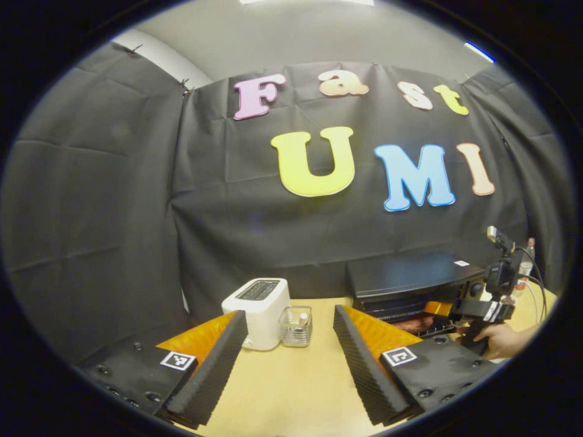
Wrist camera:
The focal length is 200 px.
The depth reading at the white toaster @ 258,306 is 41 cm.
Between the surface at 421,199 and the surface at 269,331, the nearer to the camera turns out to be the surface at 269,331.
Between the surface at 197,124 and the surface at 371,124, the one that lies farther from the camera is the surface at 197,124.
